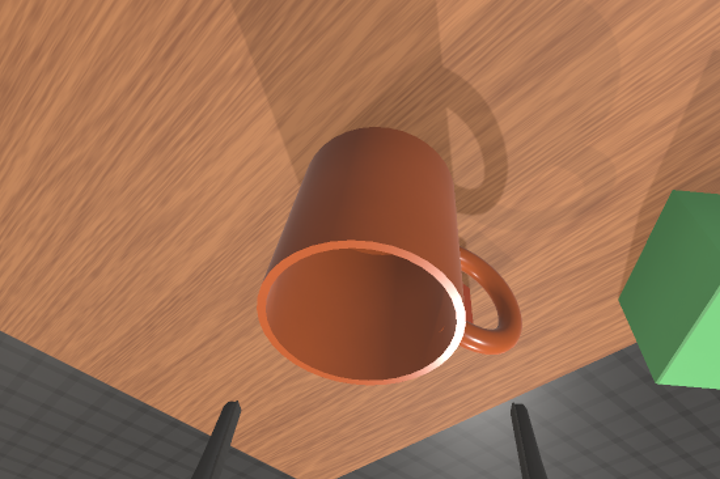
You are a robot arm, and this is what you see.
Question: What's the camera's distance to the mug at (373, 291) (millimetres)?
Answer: 221

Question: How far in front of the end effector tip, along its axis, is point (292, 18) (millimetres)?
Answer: 120

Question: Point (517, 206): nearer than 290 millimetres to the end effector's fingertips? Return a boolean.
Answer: True

